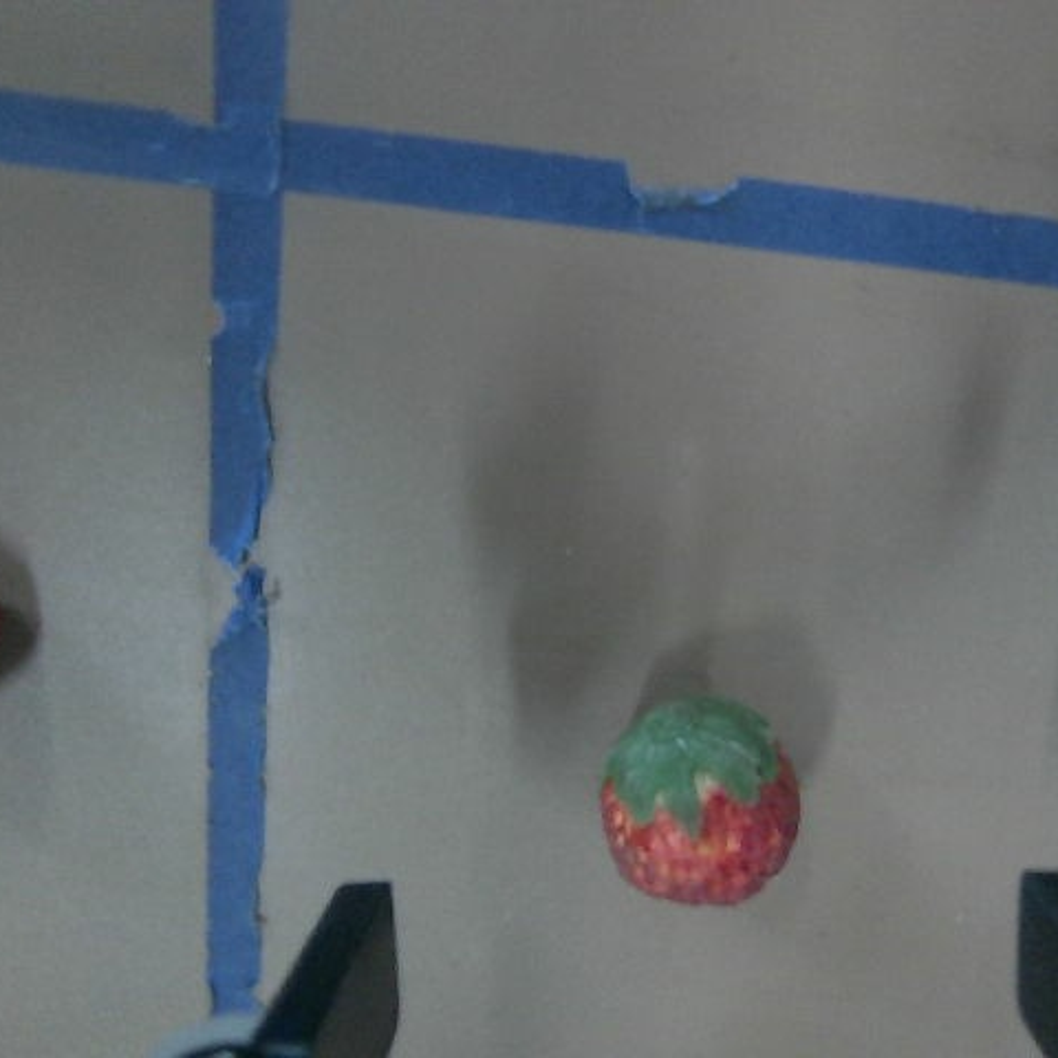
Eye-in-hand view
**Question:** width of the strawberry seen at (699, 794)?
A. 48 mm
B. 30 mm
**Answer:** B

